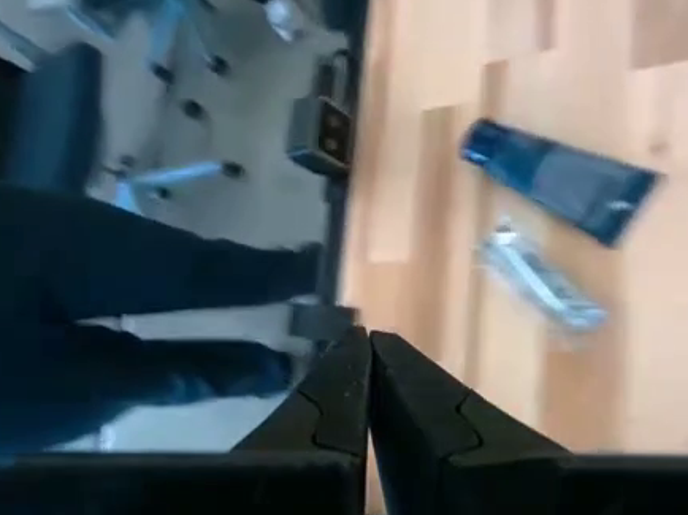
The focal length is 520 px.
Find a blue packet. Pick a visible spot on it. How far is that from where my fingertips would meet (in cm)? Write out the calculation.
Where the fingertips would meet: pixel (368, 346), depth: about 10.9 cm
Blue packet: pixel (557, 168), depth: about 29.2 cm
Ahead = object depth - fingertip depth = 29.2 - 10.9 = 18.3 cm
Right of the fingertips: about 12.5 cm
Down from the fingertips: about -7.0 cm
Total distance = sqrt(ahead^2 + right^2 + down^2) = sqrt(18.3^2 + 12.5^2 + (-7.0)^2) = 23.2 cm
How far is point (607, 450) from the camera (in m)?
0.261
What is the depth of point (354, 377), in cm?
7.9
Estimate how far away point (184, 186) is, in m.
1.830
